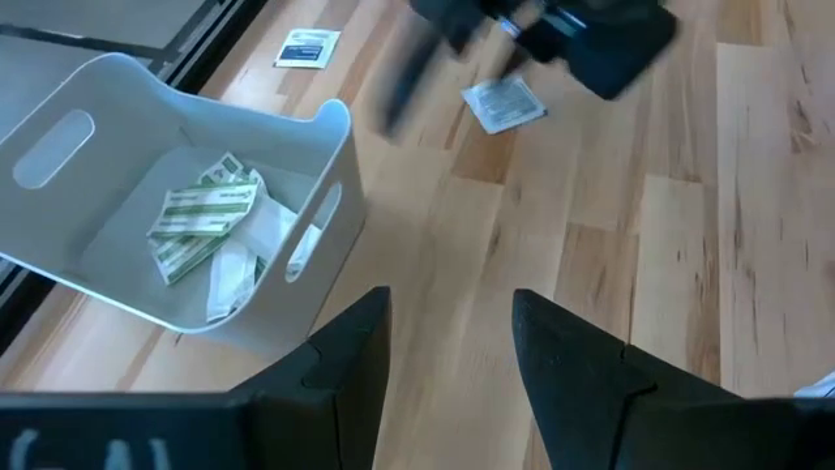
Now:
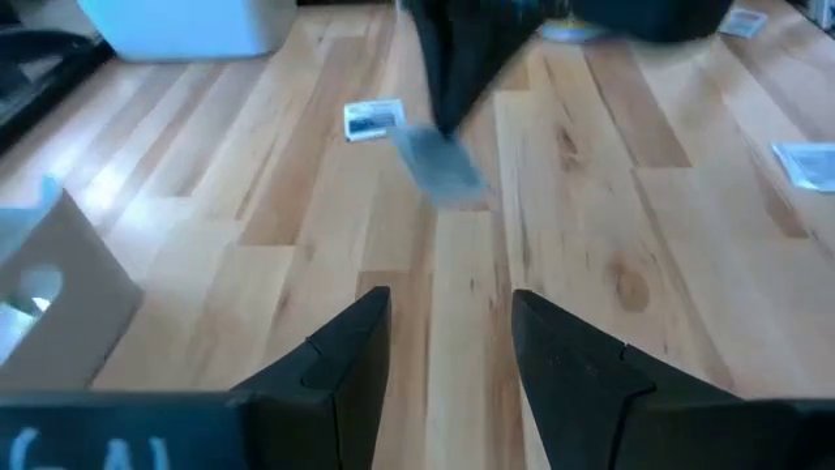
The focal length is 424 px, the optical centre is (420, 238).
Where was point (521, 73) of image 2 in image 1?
[753, 18]
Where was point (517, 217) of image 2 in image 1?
[731, 194]
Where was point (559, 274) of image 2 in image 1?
[772, 263]
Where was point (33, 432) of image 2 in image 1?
on the gripper
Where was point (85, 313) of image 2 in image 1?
[345, 223]
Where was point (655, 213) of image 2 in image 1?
out of view
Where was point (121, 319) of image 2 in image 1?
[358, 228]
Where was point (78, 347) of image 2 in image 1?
[338, 250]
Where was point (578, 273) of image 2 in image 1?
[794, 266]
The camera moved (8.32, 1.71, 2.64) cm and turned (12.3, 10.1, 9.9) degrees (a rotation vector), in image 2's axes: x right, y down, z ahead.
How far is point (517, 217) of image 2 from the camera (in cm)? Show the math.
Match in image 1: (731, 194)
Lens distortion: small
With the camera's turn undone = (731, 194) rotated by (-12.3, -10.1, -9.9) degrees = (623, 244)
Parallax in x = 623 − 517 = 106 px
Pixels from centre = 623 − 420 = 203 px
Depth = (focal length × move right − pixels from centre × move ahead) / parallax = (424 × 8.32 − 203 × 2.64) / 106 = (3527.68 − 535.92) / 106 = 2991.76 / 106 = 28.2 cm
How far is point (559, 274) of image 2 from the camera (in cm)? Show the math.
Match in image 1: (772, 263)
Lens distortion: small
With the camera's turn undone = (772, 263) rotated by (-12.3, -10.1, -9.9) degrees = (673, 298)
Parallax in x = 673 − 559 = 114 px
Pixels from centre = 673 − 420 = 253 px
Depth = (focal length × move right − pixels from centre × move ahead) / parallax = (424 × 8.32 − 253 × 2.64) / 114 = (3527.68 − 667.92) / 114 = 2859.76 / 114 = 25.1 cm
